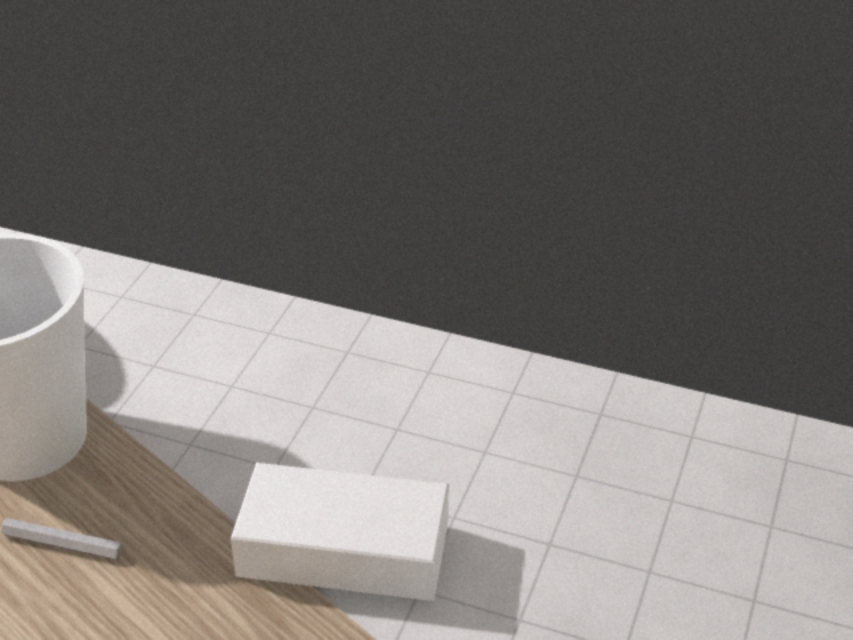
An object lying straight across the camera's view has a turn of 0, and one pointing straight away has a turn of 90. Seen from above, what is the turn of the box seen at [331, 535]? 8°.
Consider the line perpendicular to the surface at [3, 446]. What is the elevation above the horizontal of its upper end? 8°.
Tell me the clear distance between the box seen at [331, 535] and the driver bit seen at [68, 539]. 4.5 cm.
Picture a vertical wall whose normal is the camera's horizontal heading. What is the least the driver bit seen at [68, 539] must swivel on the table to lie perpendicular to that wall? 76°.
